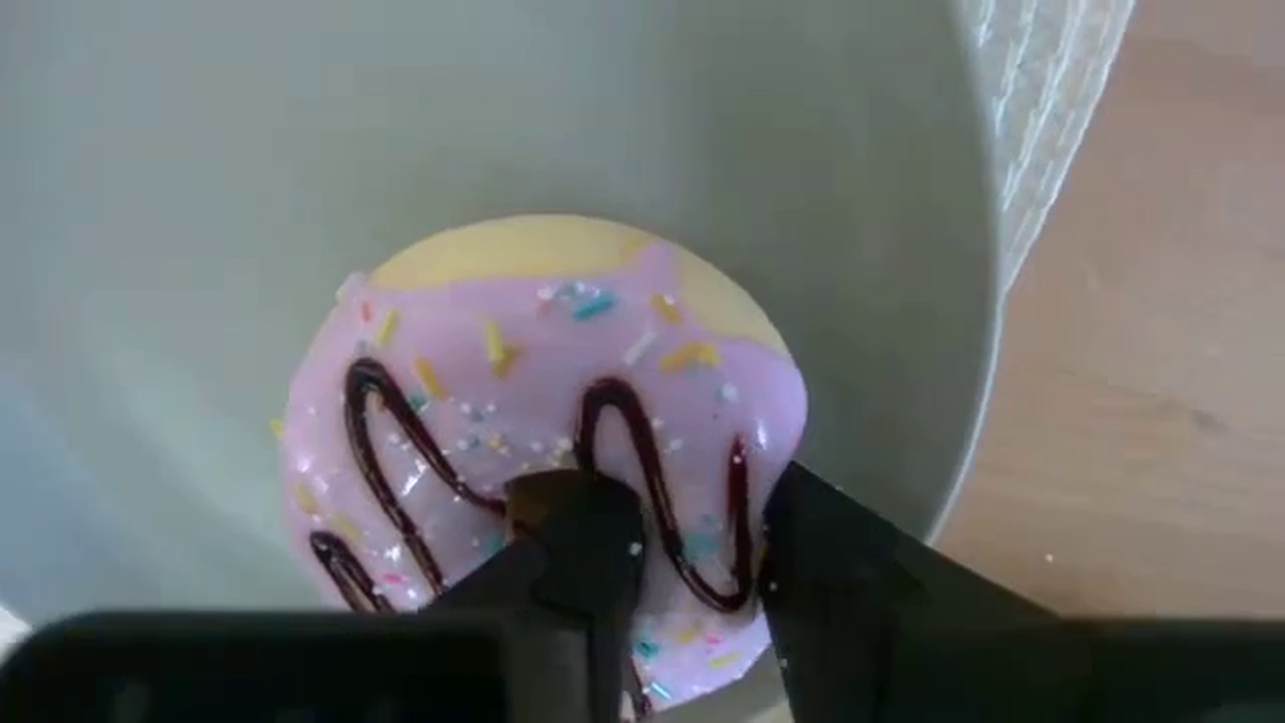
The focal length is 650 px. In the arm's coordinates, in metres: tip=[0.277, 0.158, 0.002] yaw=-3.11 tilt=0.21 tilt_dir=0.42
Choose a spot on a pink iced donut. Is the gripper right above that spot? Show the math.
Pink iced donut: at (523, 422)
Where the gripper would land: (703, 470)
Offset right in the picture: about -0.022 m
Offset up in the picture: about 0.020 m
Picture right, in the arm's axes = (cos(yaw), sin(yaw)) = (cos(-3.11), sin(-3.11)) = (-1.000, -0.032)
Picture up, in the arm's axes = (-sin(yaw), cos(yaw)) = (0.032, -1.000)
Move = offset right * picture right + offset up * picture up = -0.022 * (-1.000, -0.032) + 0.020 * (0.032, -1.000) = (0.023, -0.019) m
Target = tip + move = (0.277, 0.158) + (0.023, -0.019) = (0.300, 0.139) m
Length of the move = sqrt(0.023^2 + (-0.019)^2) = 0.030 m
Lined up (within 0.02 m)? 0.030 >= 0.02, so no
